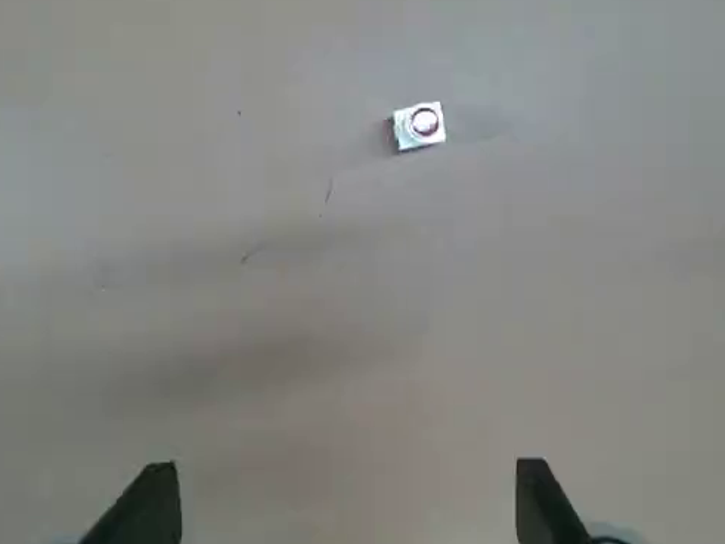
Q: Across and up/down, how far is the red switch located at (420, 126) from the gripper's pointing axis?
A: 1.4in to the right, 5.0in up
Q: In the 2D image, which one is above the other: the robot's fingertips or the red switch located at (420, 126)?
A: the red switch located at (420, 126)
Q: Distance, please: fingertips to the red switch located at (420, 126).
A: 13.2in
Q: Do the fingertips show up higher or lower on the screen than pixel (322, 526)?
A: higher
